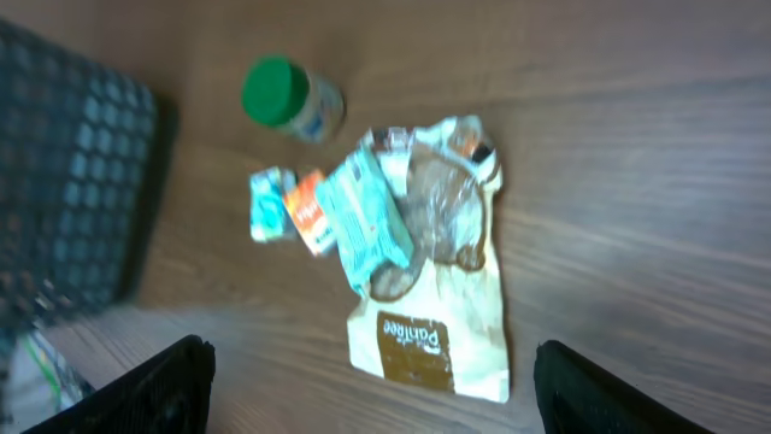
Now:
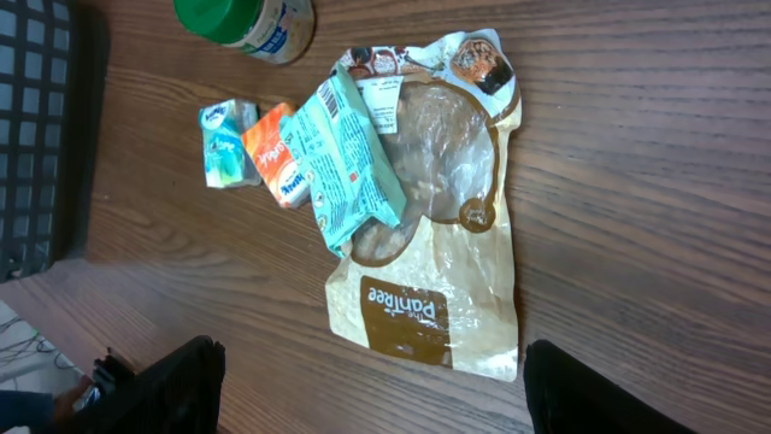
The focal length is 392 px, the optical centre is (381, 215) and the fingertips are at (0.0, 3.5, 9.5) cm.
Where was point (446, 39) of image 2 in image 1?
[444, 122]
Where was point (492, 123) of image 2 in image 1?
[479, 186]
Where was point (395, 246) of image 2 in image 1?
[405, 285]
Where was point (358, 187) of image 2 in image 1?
[376, 236]
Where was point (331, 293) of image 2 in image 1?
[352, 328]
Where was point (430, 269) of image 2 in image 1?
[434, 302]
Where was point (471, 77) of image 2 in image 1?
[463, 152]
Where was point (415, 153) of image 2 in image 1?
[420, 210]
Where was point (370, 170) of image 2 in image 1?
[385, 222]
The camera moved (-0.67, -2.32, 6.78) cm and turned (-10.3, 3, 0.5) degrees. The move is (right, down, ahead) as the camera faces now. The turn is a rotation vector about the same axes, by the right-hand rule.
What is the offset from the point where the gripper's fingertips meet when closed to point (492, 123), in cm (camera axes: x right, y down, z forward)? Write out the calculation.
Match in image 1: (479, 186)
Lens distortion: small
Corrected for the turn = (479, 186) rotated by (10.3, -3, -0.5) degrees = (459, 113)
Parallax in x = 459 - 492 = -33 px
Pixels from centre = 459 - 381 = 78 px
Depth = (focal length * move right - pixels from centre * move ahead) / parallax = (392 * (-0.67) - 78 * 6.78) / (-33) = (-262.64 - 528.84) / (-33) = -791.48 / (-33) = 24.0 cm
Right of the camera = (x - centre x) * depth / focal length = (492 - 381) * 24.0 / 392 = 6.8 cm
Down from the camera = (y - centre y) * depth / focal length = (123 - 215) * 24.0 / 392 = -5.6 cm
Offset = (right, down, depth) - fingertips = (6.8, -5.6, 24.0) - (0.0, 3.5, 9.5) = (6.8, -9.1, 14.5) cm
Would closing now pinch that exact spot? no
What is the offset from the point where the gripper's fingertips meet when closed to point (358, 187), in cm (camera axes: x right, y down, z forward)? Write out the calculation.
Match in image 1: (376, 236)
Lens distortion: small
Corrected for the turn = (376, 236) rotated by (10.3, -3, -0.5) degrees = (355, 165)
Parallax in y = 165 - 187 = -22 px
Pixels from centre = 165 - 215 = -50 px
Depth = (focal length * move down - pixels from centre * move ahead) / parallax = (392 * (-2.32) - (-50) * 6.78) / (-22) = (-909.44 - (-339)) / (-22) = -570.44 / (-22) = 25.9 cm
Right of the camera = (x - centre x) * depth / focal length = (358 - 381) * 25.9 / 392 = -1.5 cm
Down from the camera = (y - centre y) * depth / focal length = (187 - 215) * 25.9 / 392 = -1.8 cm
Offset = (right, down, depth) - fingertips = (-1.5, -1.8, 25.9) - (0.0, 3.5, 9.5) = (-1.5, -5.3, 16.4) cm
Would closing now pinch that exact spot? no
